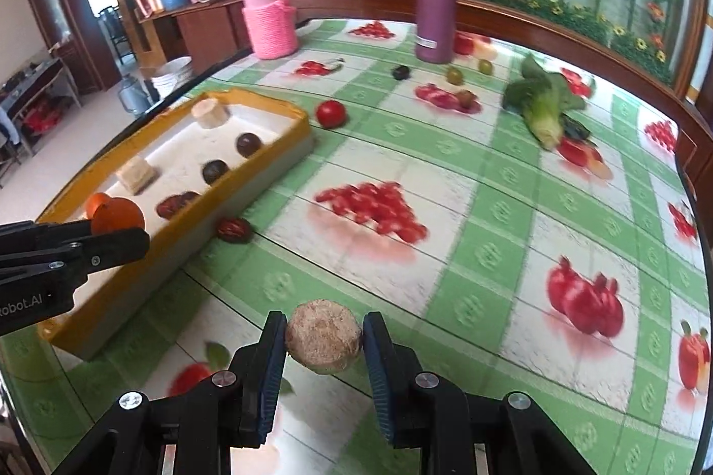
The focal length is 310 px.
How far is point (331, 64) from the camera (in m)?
0.417
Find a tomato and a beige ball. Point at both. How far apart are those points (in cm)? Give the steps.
Tomato: at (330, 112), depth ≈ 29.9 cm
Beige ball: at (322, 337), depth ≈ 11.2 cm
Gap across the image ≈ 16.5 cm
Depth gap = 29.9 − 11.2 = 18.7 cm
Total distance = √(gap across the image² + depth gap²) = √(16.5² + 18.7²) = 24.9 cm
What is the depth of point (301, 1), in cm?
109.2
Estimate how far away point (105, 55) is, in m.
2.542
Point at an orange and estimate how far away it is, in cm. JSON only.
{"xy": [119, 213], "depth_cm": 15.0}
